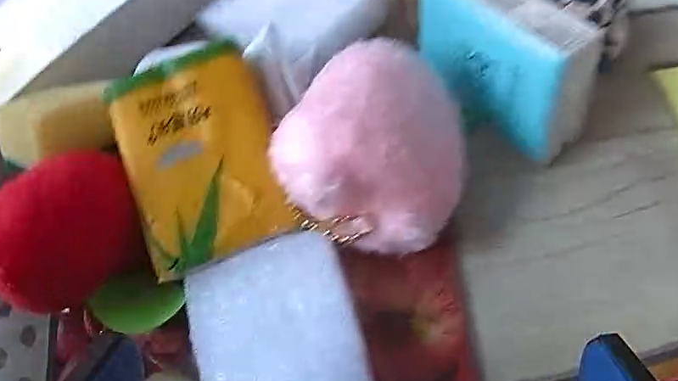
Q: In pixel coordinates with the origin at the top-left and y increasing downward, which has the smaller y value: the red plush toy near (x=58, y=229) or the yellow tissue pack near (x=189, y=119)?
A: the yellow tissue pack
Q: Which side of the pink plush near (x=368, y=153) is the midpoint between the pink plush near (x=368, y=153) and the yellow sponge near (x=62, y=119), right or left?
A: left
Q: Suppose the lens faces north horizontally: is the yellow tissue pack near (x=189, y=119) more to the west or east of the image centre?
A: west
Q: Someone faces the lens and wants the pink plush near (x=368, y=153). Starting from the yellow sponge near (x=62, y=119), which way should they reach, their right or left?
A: left
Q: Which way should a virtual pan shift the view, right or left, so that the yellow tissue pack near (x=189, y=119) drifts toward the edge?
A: right
